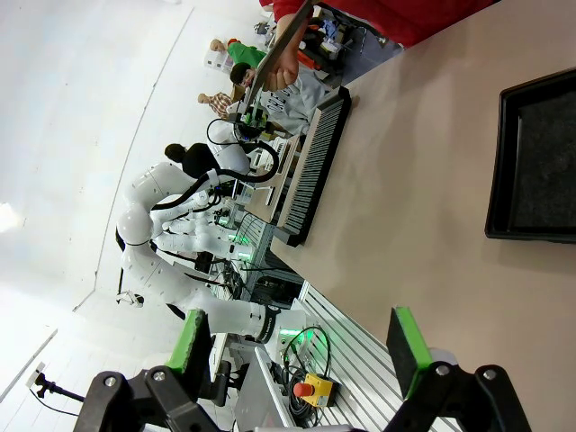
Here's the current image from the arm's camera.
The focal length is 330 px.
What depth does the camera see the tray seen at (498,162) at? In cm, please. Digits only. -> 31.3
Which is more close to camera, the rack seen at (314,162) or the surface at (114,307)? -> rack seen at (314,162)
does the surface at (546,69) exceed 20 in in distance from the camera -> No.
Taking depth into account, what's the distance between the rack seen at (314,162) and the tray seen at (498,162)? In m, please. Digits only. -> 0.685
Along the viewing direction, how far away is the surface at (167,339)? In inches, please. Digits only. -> 172.7
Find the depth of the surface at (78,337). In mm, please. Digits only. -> 3390
